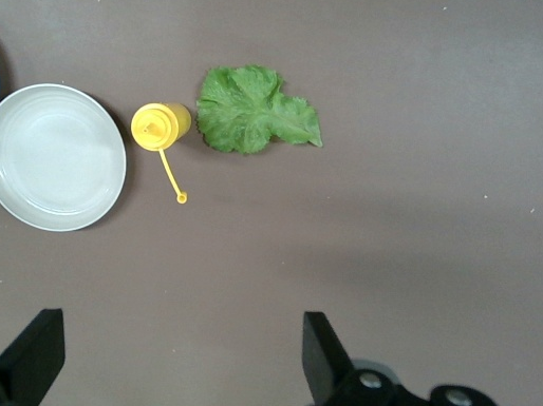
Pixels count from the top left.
If the green lettuce leaf is handed over to where the yellow squeeze bottle at (x=158, y=127) sits, which way does it travel in the image, left or right?
left
Of the two upright gridlines in a rule-of-thirds overlay, which one, right or left, is more distant from the yellow squeeze bottle at (x=158, y=127)?
right
